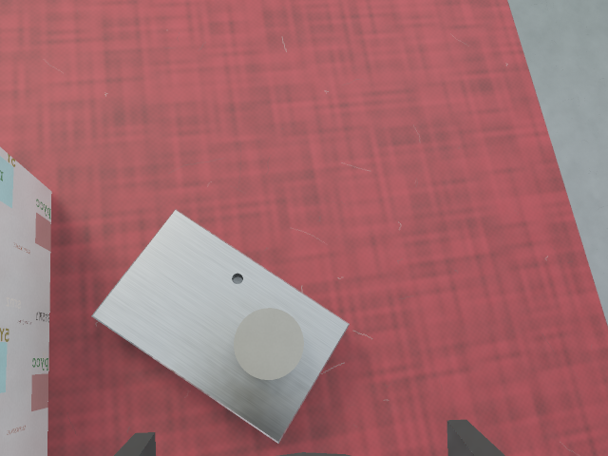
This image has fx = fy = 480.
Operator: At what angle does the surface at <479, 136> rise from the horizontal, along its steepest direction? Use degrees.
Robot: 0
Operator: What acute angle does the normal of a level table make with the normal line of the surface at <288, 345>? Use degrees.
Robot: 0
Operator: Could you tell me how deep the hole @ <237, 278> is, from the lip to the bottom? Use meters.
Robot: 0.008
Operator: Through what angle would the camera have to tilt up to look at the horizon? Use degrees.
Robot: 73
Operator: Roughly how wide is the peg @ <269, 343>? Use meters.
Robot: 0.025
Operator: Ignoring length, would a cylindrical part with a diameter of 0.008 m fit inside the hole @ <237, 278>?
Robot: Nope
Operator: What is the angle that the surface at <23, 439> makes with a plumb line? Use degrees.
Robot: 0
